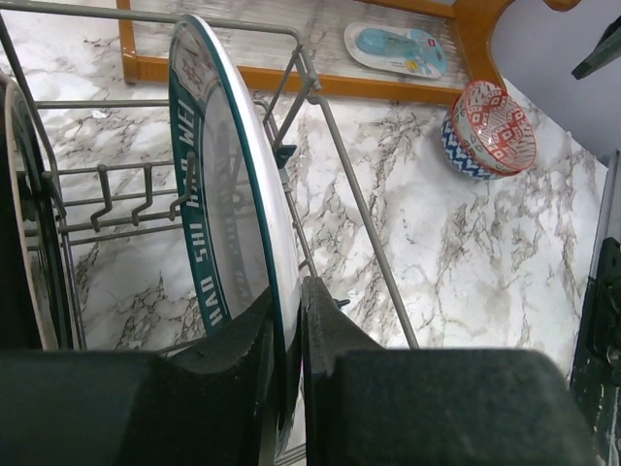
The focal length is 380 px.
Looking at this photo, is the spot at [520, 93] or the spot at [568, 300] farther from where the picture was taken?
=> spot at [520, 93]
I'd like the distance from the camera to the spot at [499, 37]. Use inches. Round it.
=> 24
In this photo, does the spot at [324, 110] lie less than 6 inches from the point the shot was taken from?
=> no
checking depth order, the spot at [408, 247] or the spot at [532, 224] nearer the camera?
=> spot at [408, 247]
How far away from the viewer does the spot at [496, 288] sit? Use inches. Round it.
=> 17
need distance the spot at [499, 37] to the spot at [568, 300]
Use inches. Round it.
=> 17
